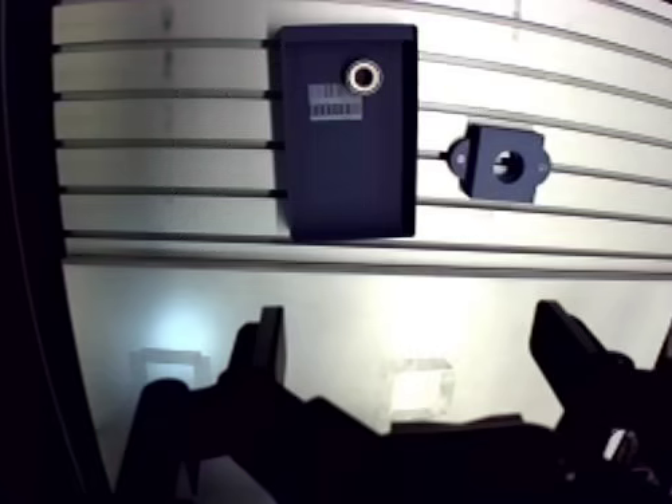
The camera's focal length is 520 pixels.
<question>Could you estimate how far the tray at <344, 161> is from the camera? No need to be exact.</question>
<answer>Roughly 50 cm.</answer>
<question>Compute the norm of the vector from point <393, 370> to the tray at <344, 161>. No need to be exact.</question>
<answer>Roughly 26 cm.</answer>
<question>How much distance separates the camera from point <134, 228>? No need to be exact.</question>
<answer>Roughly 51 cm.</answer>
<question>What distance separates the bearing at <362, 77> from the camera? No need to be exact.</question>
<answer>Roughly 47 cm.</answer>
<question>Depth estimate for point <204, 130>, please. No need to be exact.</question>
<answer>Roughly 48 cm.</answer>
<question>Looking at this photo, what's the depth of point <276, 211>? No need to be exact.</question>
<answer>Roughly 52 cm.</answer>
